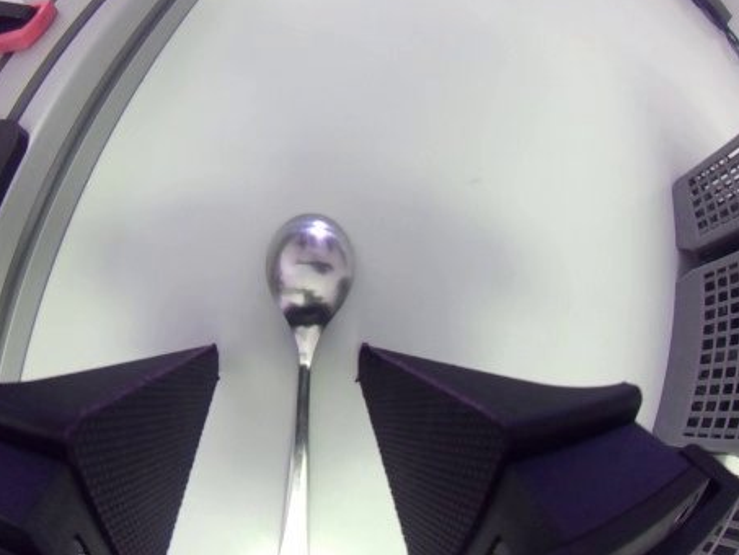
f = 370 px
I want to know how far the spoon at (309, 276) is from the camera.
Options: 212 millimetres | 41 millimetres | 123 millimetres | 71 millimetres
123 millimetres
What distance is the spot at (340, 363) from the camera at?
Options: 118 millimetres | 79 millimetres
118 millimetres
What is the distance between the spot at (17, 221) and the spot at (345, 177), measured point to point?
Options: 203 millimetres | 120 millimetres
120 millimetres
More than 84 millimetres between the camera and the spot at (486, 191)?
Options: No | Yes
Yes
